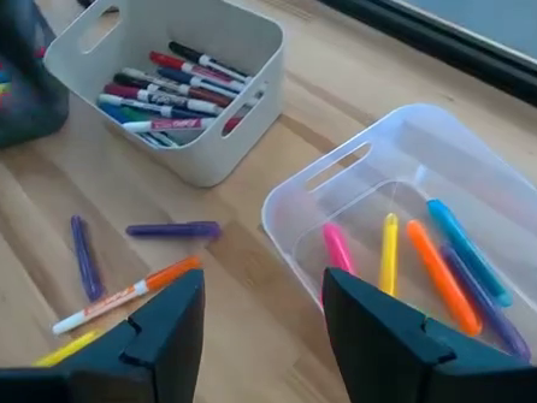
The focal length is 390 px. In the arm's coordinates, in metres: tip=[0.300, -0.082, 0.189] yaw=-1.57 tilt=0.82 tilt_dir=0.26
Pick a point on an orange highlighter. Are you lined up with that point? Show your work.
Orange highlighter: at (449, 290)
Going straight down, the gripper lands at: (319, 352)
Error right in the image ≈ 0.094 m
Error up in the image ≈ 0.038 m
Image right, in the arm's axes = (cos(yaw), sin(yaw)) = (cos(-1.57), sin(-1.57)) = (0.001, -1.000)
Image up, in the arm's axes = (-sin(yaw), cos(yaw)) = (1.000, 0.001)
Move = error right · image right + error up · image up = 0.094 · (0.001, -1.000) + 0.038 · (1.000, 0.001) = (0.038, -0.094) m
Target = tip + move = (0.300, -0.082) + (0.038, -0.094) = (0.338, -0.176) m
Length of the move = √(0.038² + (-0.094)²) = 0.101 m
Lined up (within 0.02 m)? 0.101 ≥ 0.02, so no
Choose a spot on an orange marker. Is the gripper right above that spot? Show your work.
Orange marker: at (88, 313)
Going straight down, the gripper lands at: (319, 352)
Error right in the image ≈ -0.187 m
Error up in the image ≈ 0.035 m
Image right, in the arm's axes = (cos(yaw), sin(yaw)) = (cos(-1.57), sin(-1.57)) = (0.001, -1.000)
Image up, in the arm's axes = (-sin(yaw), cos(yaw)) = (1.000, 0.001)
Move = error right · image right + error up · image up = -0.187 · (0.001, -1.000) + 0.035 · (1.000, 0.001) = (0.035, 0.187) m
Target = tip + move = (0.300, -0.082) + (0.035, 0.187) = (0.335, 0.105) m
Length of the move = √(0.035² + 0.187²) = 0.190 m
Lined up (within 0.02 m)? 0.190 ≥ 0.02, so no
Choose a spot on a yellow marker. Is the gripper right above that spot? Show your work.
Yellow marker: at (388, 270)
Going straight down, the gripper lands at: (319, 352)
Error right in the image ≈ 0.056 m
Error up in the image ≈ 0.056 m
Image right, in the arm's axes = (cos(yaw), sin(yaw)) = (cos(-1.57), sin(-1.57)) = (0.001, -1.000)
Image up, in the arm's axes = (-sin(yaw), cos(yaw)) = (1.000, 0.001)
Move = error right · image right + error up · image up = 0.056 · (0.001, -1.000) + 0.056 · (1.000, 0.001) = (0.056, -0.056) m
Target = tip + move = (0.300, -0.082) + (0.056, -0.056) = (0.356, -0.138) m
Length of the move = √(0.056² + (-0.056)²) = 0.079 m
Lined up (within 0.02 m)? 0.079 ≥ 0.02, so no
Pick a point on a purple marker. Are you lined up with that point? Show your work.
Purple marker: at (195, 229)
Going straight down, the gripper lands at: (319, 352)
Error right in the image ≈ -0.094 m
Error up in the image ≈ 0.102 m
Image right, in the arm's axes = (cos(yaw), sin(yaw)) = (cos(-1.57), sin(-1.57)) = (0.001, -1.000)
Image up, in the arm's axes = (-sin(yaw), cos(yaw)) = (1.000, 0.001)
Move = error right · image right + error up · image up = -0.094 · (0.001, -1.000) + 0.102 · (1.000, 0.001) = (0.102, 0.094) m
Target = tip + move = (0.300, -0.082) + (0.102, 0.094) = (0.402, 0.012) m
Length of the move = √(0.102² + 0.094²) = 0.139 m
Lined up (within 0.02 m)? 0.139 ≥ 0.02, so no
